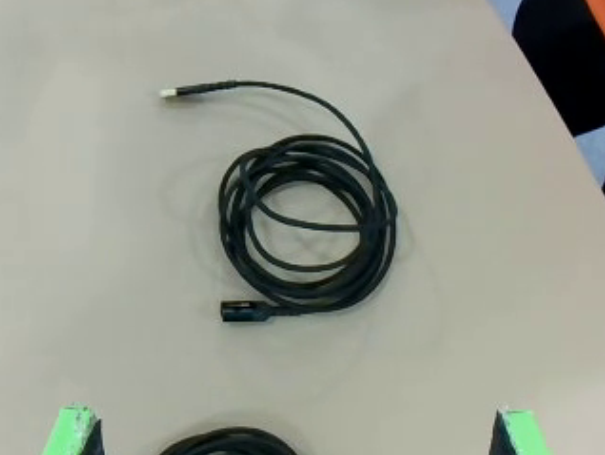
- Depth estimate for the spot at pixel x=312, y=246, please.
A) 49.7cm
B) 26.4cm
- A) 49.7cm
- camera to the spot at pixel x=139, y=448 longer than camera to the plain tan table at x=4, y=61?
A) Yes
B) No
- B) No
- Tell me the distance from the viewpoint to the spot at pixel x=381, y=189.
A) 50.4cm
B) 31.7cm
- A) 50.4cm
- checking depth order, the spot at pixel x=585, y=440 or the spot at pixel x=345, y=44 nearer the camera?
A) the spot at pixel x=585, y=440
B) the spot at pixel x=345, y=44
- A) the spot at pixel x=585, y=440
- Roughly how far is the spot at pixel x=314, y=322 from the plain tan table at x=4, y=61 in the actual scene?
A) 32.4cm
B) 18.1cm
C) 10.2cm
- A) 32.4cm
